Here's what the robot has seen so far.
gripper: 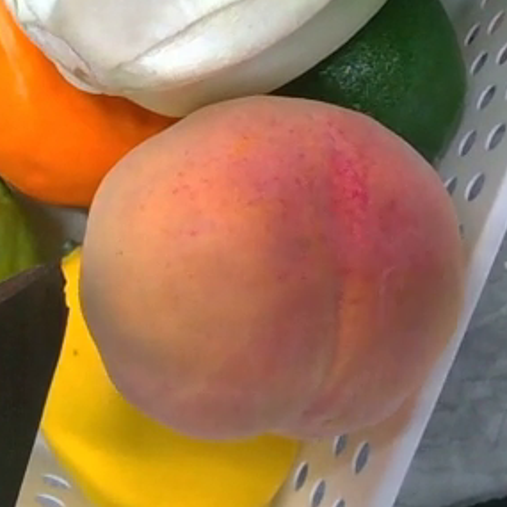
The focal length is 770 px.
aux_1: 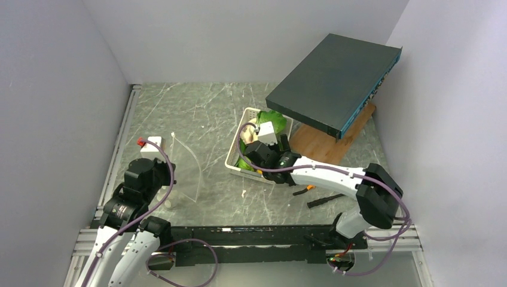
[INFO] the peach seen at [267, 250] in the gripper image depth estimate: 14 centimeters
